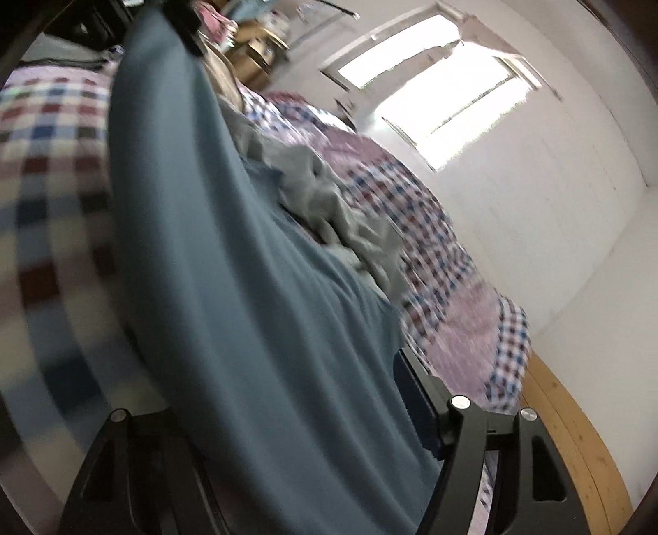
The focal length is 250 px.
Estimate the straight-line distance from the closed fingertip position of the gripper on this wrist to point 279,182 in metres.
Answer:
0.345

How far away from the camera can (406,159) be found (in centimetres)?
116.0

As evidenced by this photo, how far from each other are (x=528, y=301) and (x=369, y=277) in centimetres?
126.9

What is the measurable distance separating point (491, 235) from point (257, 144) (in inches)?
49.85

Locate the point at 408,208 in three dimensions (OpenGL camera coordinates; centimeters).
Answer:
(28.3, 26.1, -80.0)

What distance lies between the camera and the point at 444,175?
3.689 ft

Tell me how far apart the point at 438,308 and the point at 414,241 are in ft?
0.769

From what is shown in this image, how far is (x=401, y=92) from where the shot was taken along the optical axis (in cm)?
101.9

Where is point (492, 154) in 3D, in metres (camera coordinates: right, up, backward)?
(0.914, 0.718, -1.018)

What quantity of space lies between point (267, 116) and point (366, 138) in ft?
1.258

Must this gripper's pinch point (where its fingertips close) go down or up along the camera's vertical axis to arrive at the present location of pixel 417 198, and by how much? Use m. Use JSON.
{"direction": "up", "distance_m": 0.340}

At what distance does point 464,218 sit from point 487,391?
907 mm

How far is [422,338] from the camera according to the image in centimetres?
63.4

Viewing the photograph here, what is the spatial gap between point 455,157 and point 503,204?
1.196 ft

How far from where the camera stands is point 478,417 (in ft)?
0.206

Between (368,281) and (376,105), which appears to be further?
(376,105)

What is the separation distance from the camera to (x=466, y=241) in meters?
1.163

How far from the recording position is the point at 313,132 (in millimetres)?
748

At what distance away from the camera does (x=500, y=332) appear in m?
0.667

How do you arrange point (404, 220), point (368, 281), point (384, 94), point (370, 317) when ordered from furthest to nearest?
point (384, 94) > point (404, 220) > point (368, 281) > point (370, 317)

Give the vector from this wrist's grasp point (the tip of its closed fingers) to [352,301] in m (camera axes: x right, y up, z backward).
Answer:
(0.030, 0.020, -0.148)

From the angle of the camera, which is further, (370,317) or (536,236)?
(536,236)

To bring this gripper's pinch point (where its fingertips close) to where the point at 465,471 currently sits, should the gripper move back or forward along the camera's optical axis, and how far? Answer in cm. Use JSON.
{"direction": "back", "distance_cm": 8.6}

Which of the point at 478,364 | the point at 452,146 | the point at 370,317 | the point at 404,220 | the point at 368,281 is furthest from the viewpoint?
the point at 452,146

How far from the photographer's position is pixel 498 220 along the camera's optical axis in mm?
1091

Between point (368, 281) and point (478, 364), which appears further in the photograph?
point (478, 364)

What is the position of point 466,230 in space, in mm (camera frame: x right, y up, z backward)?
(739, 288, -1152)
